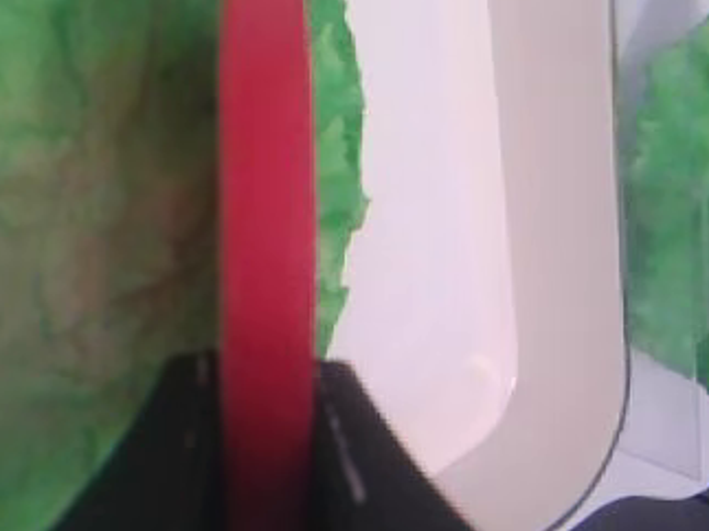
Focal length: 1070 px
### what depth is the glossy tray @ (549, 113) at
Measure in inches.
The glossy tray @ (549, 113) sits about 9.4 in away.

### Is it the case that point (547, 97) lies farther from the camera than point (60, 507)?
yes

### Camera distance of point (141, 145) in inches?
Around 6.2 in.

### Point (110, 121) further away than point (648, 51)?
no

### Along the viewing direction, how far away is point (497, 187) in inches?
It's about 9.8 in away.

